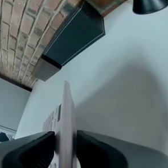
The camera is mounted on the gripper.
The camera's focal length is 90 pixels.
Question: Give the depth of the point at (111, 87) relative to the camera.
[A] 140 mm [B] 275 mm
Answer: A

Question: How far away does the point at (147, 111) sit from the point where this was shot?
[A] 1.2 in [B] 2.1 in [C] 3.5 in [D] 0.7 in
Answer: C

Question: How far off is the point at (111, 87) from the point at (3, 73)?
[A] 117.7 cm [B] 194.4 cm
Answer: A

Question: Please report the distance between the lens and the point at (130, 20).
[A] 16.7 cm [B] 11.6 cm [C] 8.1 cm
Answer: A

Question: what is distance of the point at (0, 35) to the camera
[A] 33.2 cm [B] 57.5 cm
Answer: A

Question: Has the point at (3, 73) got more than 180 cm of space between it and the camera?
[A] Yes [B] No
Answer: B

